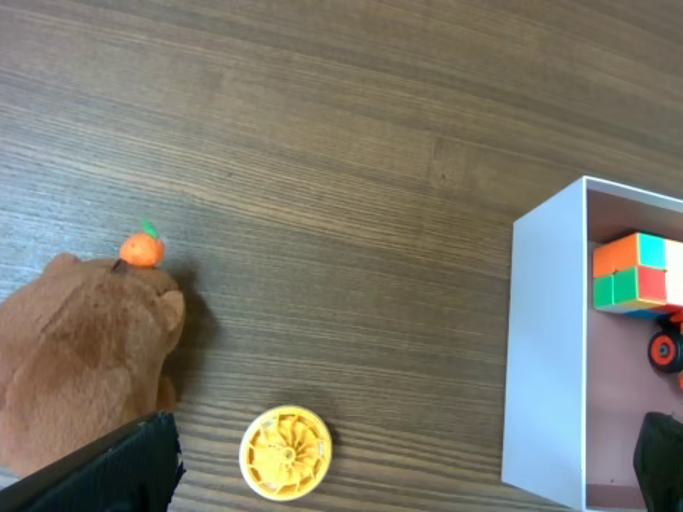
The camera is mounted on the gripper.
1. If the brown plush bear is towed to the right on screen, is it being pulled toward the multicoloured two-by-two puzzle cube at x=642, y=272?
yes
2. In a 180-degree rotated copy of this photo, is the gripper to the right of the brown plush bear?
no
3. For an observer opposite the camera and looking at it, does the multicoloured two-by-two puzzle cube at x=642, y=272 appear to the left of the yellow disc?
yes
4. If someone wrongly assumed the multicoloured two-by-two puzzle cube at x=642, y=272 and the brown plush bear were equally far from the camera, would they overestimate or underestimate how big the brown plush bear is compared with the multicoloured two-by-two puzzle cube at x=642, y=272?
overestimate
5. Does the multicoloured two-by-two puzzle cube at x=642, y=272 fail to be nearer the camera than the brown plush bear?
yes
